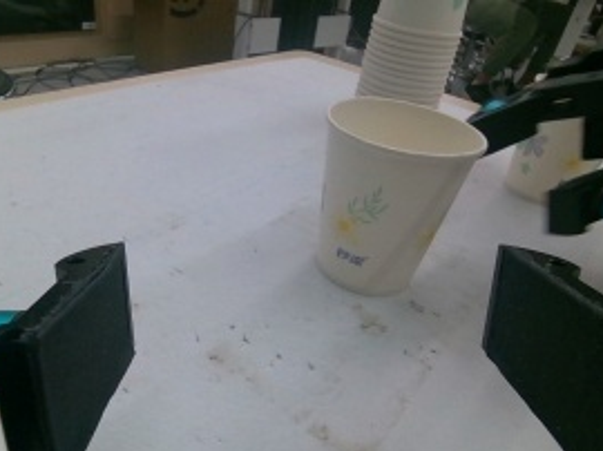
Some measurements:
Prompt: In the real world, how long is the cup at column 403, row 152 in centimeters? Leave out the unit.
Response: 9.6

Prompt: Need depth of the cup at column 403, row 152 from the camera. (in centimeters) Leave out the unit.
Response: 19.4

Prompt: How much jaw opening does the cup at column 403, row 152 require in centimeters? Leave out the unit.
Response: 5.7

